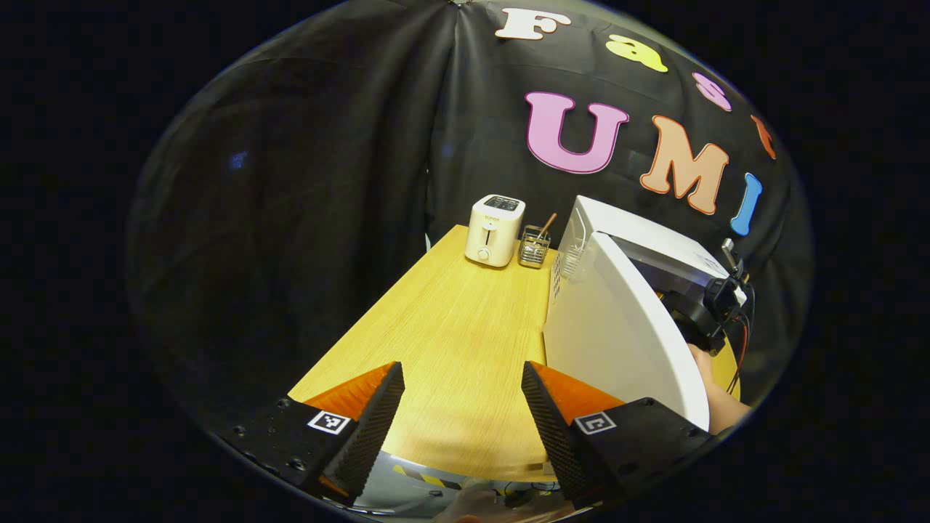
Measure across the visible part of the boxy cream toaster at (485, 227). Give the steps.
Physical size ~ 12.2 cm
Opposite edges: (468, 224), (517, 235)
Size in pixels = sqrt((517 - 468)**2 + (235 - 224)**2) = 50 px
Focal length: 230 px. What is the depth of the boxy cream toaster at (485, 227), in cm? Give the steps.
Distance = focal length * physical size / size in pixels = 230 * 12.2 / 50 = 56.1 cm
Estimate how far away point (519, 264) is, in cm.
63.6
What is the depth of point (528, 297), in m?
0.507
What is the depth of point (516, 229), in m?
0.563
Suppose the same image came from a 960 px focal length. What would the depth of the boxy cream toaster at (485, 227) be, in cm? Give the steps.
Distance = focal length * physical size / size in pixels = 960 * 12.2 / 50 = 234.2 cm
